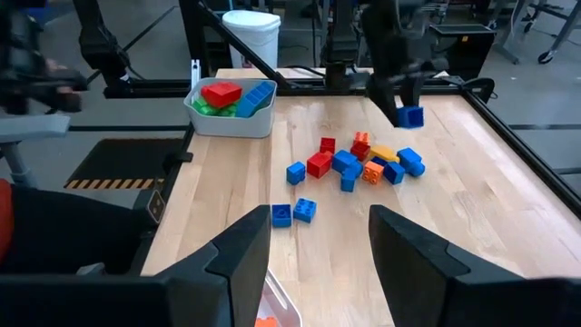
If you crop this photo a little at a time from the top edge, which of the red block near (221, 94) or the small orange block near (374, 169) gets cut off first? the red block
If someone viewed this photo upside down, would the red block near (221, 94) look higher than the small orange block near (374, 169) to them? no
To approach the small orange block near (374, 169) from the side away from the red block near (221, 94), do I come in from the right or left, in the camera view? right
